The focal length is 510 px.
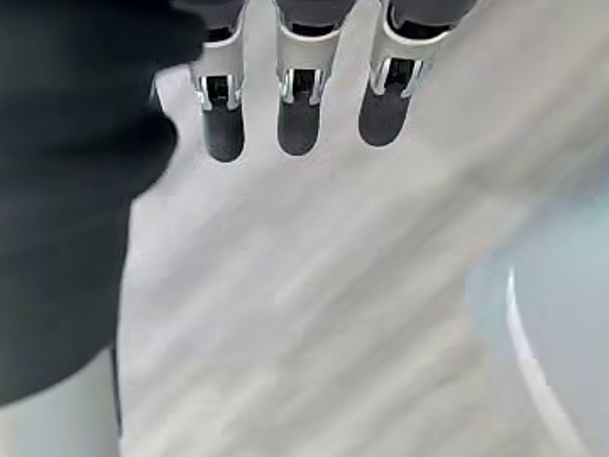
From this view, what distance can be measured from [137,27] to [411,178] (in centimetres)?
57.0

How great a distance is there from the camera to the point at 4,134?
0.045 m

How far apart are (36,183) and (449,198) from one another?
575mm

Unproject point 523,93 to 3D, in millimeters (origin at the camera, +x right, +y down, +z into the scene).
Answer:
(234, -145, 557)

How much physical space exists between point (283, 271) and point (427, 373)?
20.7cm

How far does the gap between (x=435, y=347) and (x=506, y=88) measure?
0.300m

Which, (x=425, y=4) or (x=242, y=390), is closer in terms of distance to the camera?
(x=425, y=4)

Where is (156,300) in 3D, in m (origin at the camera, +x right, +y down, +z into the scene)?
(-0.214, 0.104, 0.729)

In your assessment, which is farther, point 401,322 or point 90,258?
point 401,322

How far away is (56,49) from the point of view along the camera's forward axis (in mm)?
45

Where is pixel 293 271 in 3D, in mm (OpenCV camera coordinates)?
(-15, 55, 659)

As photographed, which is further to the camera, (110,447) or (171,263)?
(171,263)

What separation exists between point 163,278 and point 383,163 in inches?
13.76

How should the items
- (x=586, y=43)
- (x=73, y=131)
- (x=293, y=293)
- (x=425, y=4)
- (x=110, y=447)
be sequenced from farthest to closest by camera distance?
1. (x=293, y=293)
2. (x=586, y=43)
3. (x=425, y=4)
4. (x=110, y=447)
5. (x=73, y=131)

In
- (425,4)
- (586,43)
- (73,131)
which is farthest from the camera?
(586,43)

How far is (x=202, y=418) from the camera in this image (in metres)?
0.725

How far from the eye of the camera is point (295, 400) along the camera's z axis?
0.677 m

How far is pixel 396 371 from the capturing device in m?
0.629

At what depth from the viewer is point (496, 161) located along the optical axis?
0.572 m

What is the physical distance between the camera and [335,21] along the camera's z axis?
0.473 feet

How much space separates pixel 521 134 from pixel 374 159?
0.159 metres

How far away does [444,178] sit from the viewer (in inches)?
23.28

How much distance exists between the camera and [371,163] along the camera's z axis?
2.015ft
